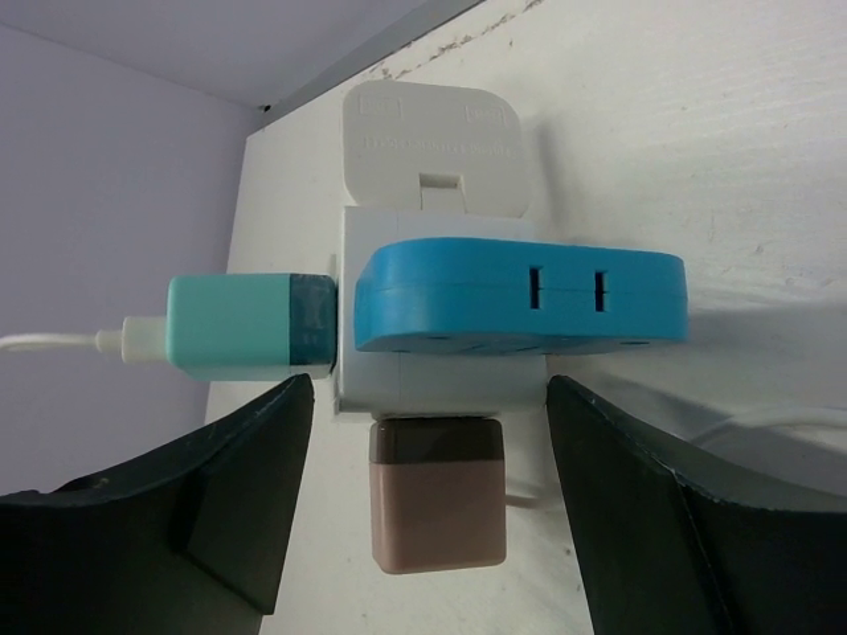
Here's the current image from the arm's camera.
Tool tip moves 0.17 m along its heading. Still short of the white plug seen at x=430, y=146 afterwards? No.
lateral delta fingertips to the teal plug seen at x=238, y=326 49 mm to the left.
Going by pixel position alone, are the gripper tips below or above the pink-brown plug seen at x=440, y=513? Above.
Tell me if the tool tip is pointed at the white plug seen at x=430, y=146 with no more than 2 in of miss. Yes.
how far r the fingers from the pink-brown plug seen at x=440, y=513 About 34 mm.
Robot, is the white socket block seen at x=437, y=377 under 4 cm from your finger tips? Yes.
